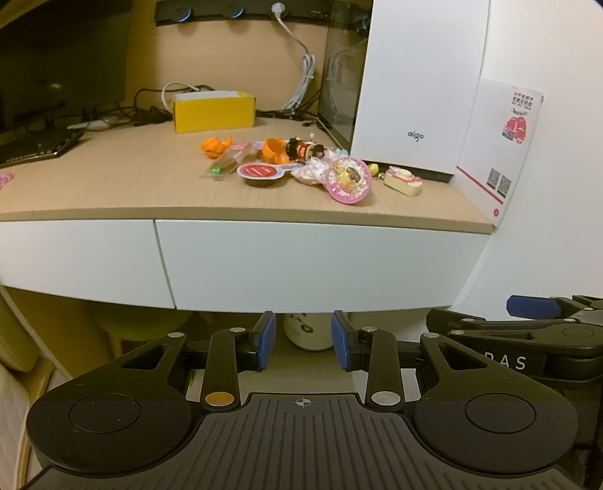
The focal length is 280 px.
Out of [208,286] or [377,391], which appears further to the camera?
[208,286]

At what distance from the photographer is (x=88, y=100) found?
486 millimetres

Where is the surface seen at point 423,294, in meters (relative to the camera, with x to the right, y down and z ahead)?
(0.193, 0.070, 0.410)

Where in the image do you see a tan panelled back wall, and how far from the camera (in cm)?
(225, 56), 61.8 cm

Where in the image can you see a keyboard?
(34,145)

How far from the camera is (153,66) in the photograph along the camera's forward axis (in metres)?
0.59

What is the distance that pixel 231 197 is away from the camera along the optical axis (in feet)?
1.03

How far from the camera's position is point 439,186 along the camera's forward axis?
1.408 ft

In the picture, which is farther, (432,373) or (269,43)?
(269,43)

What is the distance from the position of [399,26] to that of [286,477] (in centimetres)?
46.6

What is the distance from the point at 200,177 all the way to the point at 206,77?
0.51 meters

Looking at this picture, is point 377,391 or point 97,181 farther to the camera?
point 97,181

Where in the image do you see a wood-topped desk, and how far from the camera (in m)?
(112, 188), 0.315 m

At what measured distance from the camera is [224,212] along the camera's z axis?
0.30m

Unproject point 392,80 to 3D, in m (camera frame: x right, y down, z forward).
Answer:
(0.135, -0.251, 0.343)

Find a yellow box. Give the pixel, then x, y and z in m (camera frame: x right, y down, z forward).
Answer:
[212, 111], at (-0.200, -0.312, 0.552)

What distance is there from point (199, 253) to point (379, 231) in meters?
0.22

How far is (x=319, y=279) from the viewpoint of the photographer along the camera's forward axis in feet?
1.21

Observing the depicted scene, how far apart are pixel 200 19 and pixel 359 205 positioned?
707 mm

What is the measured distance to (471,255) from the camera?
1.224 ft

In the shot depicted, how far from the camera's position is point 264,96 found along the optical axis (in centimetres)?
70.4
